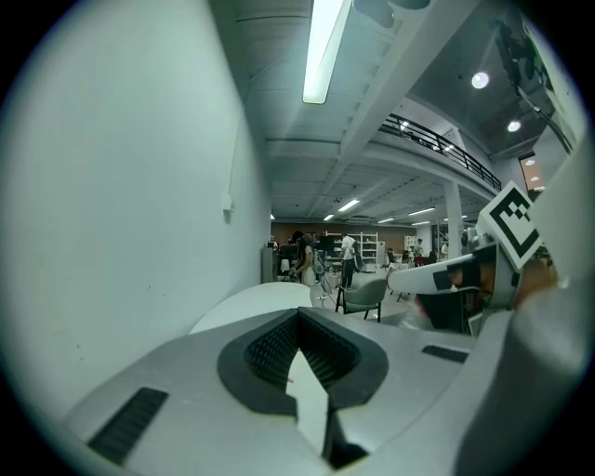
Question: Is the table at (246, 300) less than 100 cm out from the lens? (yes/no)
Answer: Yes.

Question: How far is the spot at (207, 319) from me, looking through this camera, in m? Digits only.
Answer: 0.517

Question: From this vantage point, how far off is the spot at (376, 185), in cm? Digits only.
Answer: 322.6

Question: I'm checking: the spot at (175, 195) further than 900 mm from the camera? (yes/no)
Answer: No.

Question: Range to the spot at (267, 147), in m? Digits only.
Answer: 1.793

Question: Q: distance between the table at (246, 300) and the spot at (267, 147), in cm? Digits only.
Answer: 197.8

